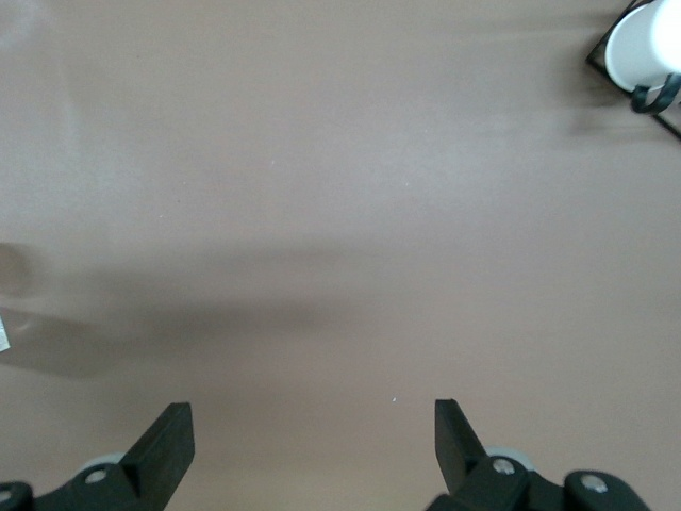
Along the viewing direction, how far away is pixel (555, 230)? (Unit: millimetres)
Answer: ~576 millimetres
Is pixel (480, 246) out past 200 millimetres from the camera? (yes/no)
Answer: Yes
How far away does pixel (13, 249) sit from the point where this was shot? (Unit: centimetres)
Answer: ~62.4 centimetres
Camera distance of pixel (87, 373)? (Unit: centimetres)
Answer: ~64.8 centimetres
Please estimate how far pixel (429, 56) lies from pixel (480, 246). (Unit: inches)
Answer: ~10.6 inches
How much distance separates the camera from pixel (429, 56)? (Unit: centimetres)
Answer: ~55.2 centimetres
